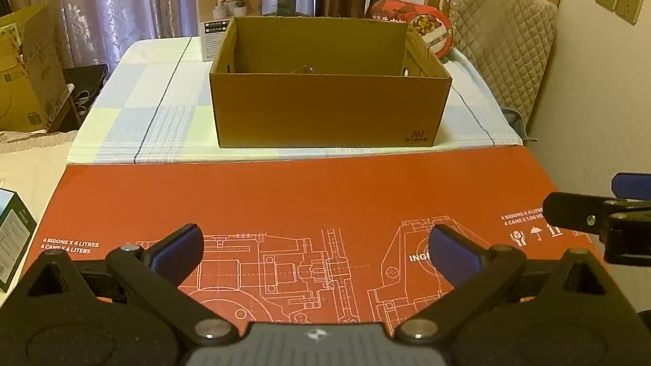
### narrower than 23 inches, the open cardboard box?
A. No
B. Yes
B

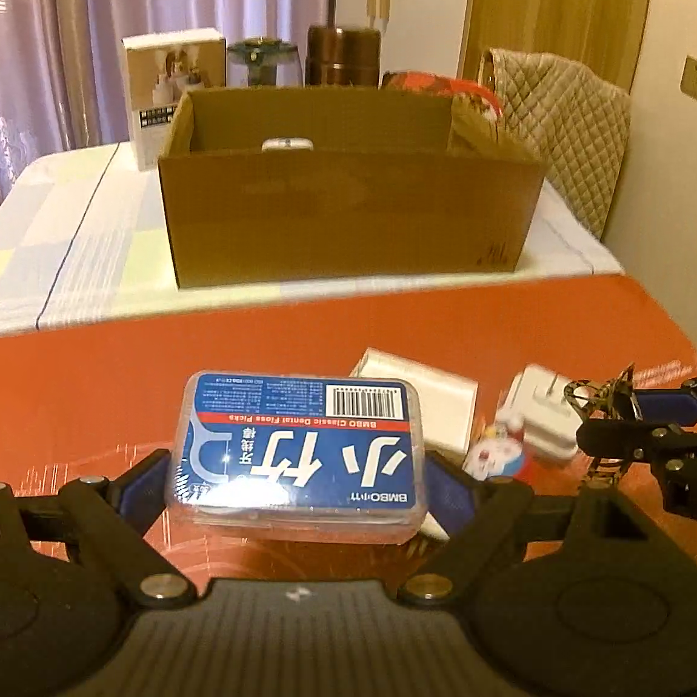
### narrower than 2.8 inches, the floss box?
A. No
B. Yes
B

